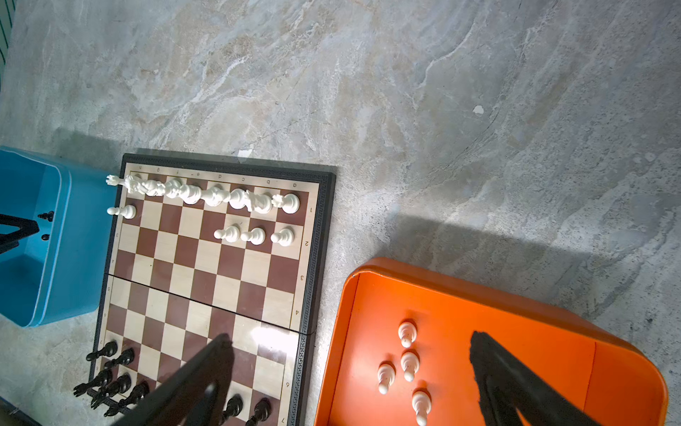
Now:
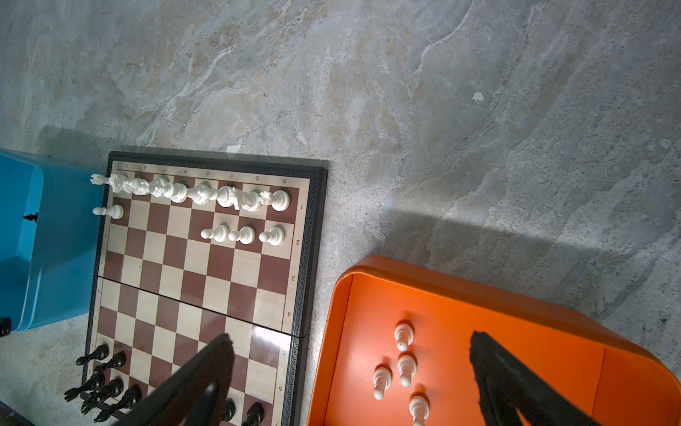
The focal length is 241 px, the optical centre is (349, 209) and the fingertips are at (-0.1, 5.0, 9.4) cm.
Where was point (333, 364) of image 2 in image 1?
[339, 361]
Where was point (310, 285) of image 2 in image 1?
[318, 285]
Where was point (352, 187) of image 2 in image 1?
[359, 192]
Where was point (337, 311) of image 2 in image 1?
[345, 309]
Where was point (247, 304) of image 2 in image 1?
[256, 303]
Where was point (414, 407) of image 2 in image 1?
[417, 402]
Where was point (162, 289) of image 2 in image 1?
[172, 288]
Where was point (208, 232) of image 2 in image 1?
[221, 233]
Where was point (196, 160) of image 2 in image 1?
[208, 164]
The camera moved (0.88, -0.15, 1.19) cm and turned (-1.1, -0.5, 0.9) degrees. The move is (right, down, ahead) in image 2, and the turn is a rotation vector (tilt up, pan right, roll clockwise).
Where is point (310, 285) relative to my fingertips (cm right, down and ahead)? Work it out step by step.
Match in image 1: (318, 285)
Lens distortion: small
Without the rotation = (318, 285) rotated by (1.1, 0.5, -0.9) degrees = (321, 280)
Shift in x = 321 - 310 = 11 px
Pixels from centre = 321 - 349 = -28 px
Depth = (focal length · move right - pixels from centre · move ahead) / shift = (241 · 0.88 - (-28) · 1.19) / 11 = (212.08 - (-33.32)) / 11 = 245.4 / 11 = 22.3 cm
Right of the camera ≈ -3.6 cm
Down from the camera ≈ 6.6 cm
Offset = (right, down, depth) - fingertips = (-3.6, 6.6, 22.3) - (-0.1, 5.0, 9.4) = (-3.5, 1.6, 12.9) cm
Between the fingers? no
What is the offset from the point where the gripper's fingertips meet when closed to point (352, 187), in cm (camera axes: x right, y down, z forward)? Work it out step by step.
Match in image 1: (359, 192)
Lens distortion: small
Without the rotation = (359, 192) rotated by (1.1, 0.5, -0.9) degrees = (361, 187)
Shift in x = 361 - 352 = 9 px, too small to triangulate
Depth ≈ 22.3 cm
Right of the camera = (x - centre x) · depth / focal length = (352 - 349) · 22.3 / 241 = 0.3 cm
Down from the camera = (y - centre y) · depth / focal length = (187 - 209) · 22.3 / 241 = -2.0 cm
Offset = (right, down, depth) - fingertips = (0.3, -2.0, 22.3) - (-0.1, 5.0, 9.4) = (0.4, -7.0, 12.9) cm
Between the fingers? no
